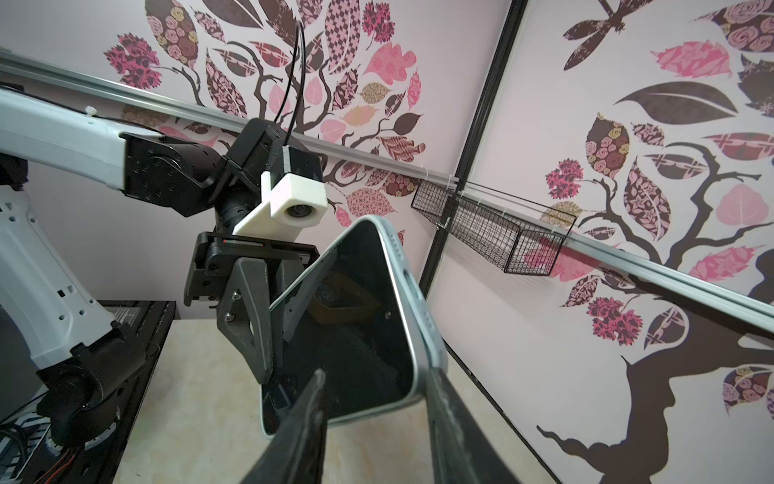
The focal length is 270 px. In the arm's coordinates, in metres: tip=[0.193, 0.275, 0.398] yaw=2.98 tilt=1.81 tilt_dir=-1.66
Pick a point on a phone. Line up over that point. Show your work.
Phone: at (350, 313)
Where the gripper would land: (379, 387)
Error right in the picture ≈ -0.015 m
Error up in the picture ≈ 0.028 m
Picture right, in the arm's axes = (cos(yaw), sin(yaw)) = (cos(2.98), sin(2.98)) = (-0.987, 0.161)
Picture up, in the arm's axes = (-sin(yaw), cos(yaw)) = (-0.161, -0.987)
Move = error right · picture right + error up · picture up = -0.015 · (-0.987, 0.161) + 0.028 · (-0.161, -0.987) = (0.010, -0.030) m
Target = tip + move = (0.193, 0.275) + (0.010, -0.030) = (0.203, 0.245) m
Length of the move = √(0.010² + (-0.030)²) = 0.032 m
Lined up before moving (within 0.02 m)? 0.032 ≥ 0.02, so no
